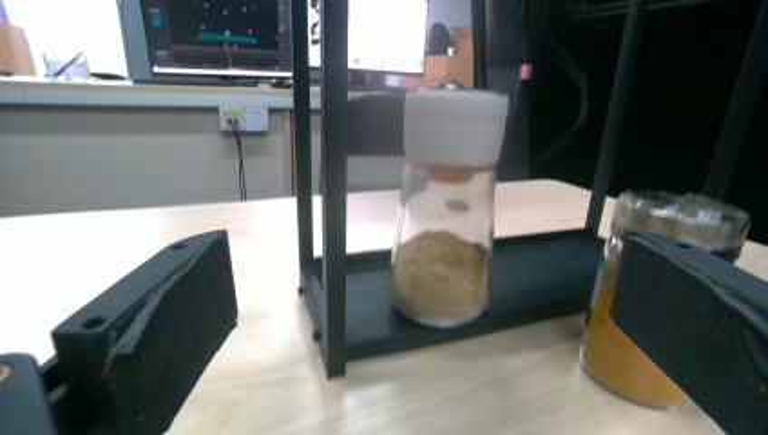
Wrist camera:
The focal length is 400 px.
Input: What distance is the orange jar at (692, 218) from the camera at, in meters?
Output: Roughly 0.195 m from the viewpoint.
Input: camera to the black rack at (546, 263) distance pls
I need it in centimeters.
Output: That's 36.9 cm.
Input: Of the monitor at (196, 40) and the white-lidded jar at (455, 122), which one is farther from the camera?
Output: The more distant is the monitor.
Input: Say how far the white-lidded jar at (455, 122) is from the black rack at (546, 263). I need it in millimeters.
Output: Around 205 mm.
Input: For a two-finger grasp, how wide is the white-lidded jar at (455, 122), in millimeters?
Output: Close to 63 mm.
